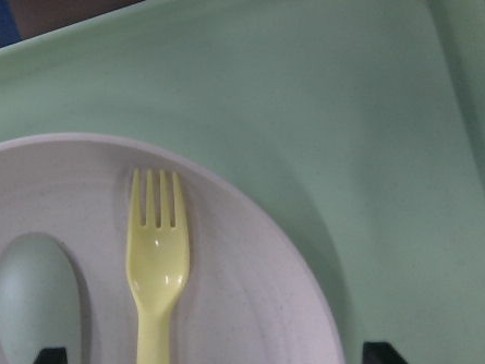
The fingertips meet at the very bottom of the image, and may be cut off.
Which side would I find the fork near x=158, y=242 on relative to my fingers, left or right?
That's left.

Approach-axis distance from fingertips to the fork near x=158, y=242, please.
Estimated 4.0 cm.

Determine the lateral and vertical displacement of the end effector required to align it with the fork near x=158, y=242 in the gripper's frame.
The gripper should go 1.9 cm to the left and 2.8 cm up.

